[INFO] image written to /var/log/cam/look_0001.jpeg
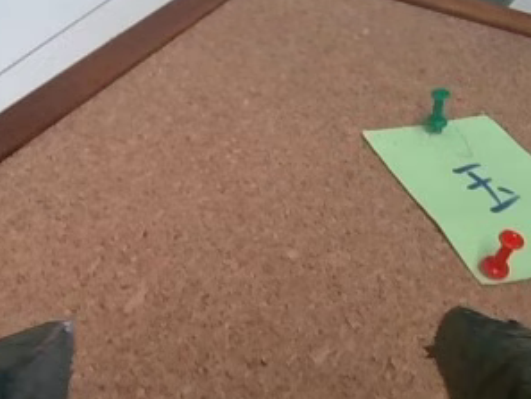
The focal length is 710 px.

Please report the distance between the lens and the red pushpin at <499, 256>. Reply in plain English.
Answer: Relative to the camera, the red pushpin at <499, 256> sits at a depth of 19.5 centimetres.
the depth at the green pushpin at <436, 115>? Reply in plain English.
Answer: Looking through the camera, the green pushpin at <436, 115> is about 24.9 centimetres away.
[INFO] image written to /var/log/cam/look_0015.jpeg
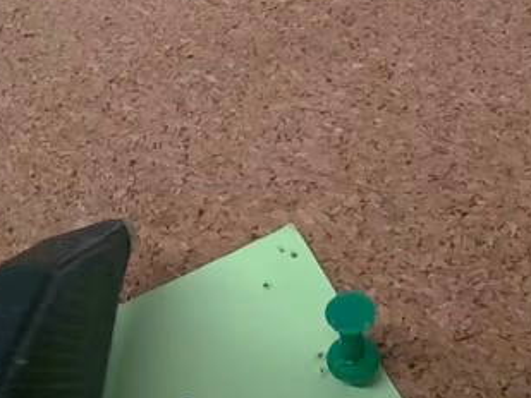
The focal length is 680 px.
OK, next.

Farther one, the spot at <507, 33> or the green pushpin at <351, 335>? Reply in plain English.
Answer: Measured from the camera, the farther of the spot at <507, 33> and the green pushpin at <351, 335> is the spot at <507, 33>.
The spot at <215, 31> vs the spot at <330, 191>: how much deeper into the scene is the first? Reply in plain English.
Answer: The additional distance from the camera to the spot at <215, 31>, beyond the spot at <330, 191>, is 3.3 centimetres.
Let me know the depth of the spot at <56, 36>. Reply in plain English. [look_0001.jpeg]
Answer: Along the camera's viewing axis, the spot at <56, 36> is 30.9 centimetres out.
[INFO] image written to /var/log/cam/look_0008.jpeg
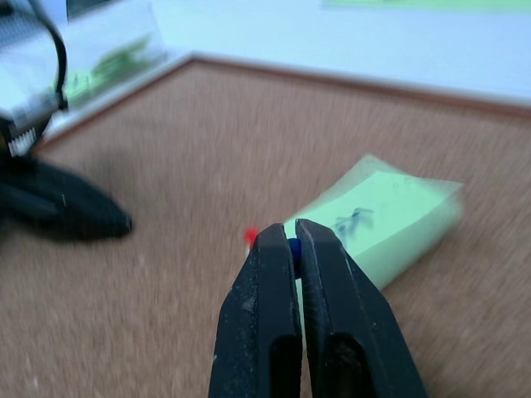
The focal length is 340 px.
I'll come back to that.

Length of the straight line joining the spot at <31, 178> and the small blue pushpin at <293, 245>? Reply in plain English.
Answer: The actual distance between the spot at <31, 178> and the small blue pushpin at <293, 245> is close to 15.3 centimetres.
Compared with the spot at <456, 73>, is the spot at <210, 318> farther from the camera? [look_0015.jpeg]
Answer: No
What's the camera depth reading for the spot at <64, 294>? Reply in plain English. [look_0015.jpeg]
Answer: Judging by eye, the spot at <64, 294> is 7.7 centimetres from the camera.
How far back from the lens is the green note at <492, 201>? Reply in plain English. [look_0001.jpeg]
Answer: The green note at <492, 201> lies at roughly 22.3 centimetres from the camera.
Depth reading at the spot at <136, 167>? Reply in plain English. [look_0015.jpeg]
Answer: The distance from the camera to the spot at <136, 167> comes out to 12.8 centimetres.
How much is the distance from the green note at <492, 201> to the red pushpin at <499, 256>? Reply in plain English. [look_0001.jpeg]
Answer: A string stretched from the green note at <492, 201> to the red pushpin at <499, 256> would measure 3.2 centimetres.
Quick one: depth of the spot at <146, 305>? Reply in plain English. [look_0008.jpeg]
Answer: Relative to the camera, the spot at <146, 305> sits at a depth of 13.4 centimetres.
